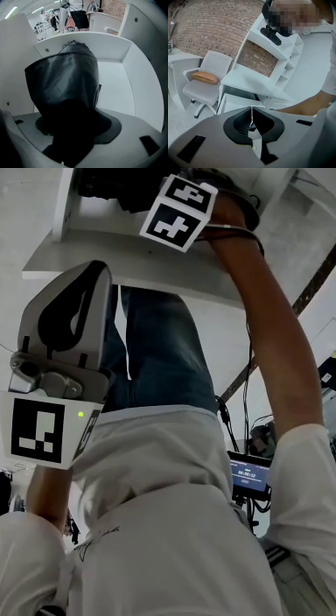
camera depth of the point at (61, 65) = 68 millimetres
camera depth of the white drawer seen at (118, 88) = 123 millimetres
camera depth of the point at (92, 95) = 97 millimetres
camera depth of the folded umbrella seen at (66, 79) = 69 millimetres
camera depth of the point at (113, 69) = 144 millimetres
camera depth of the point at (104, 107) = 108 millimetres
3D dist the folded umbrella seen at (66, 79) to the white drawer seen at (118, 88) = 132 millimetres
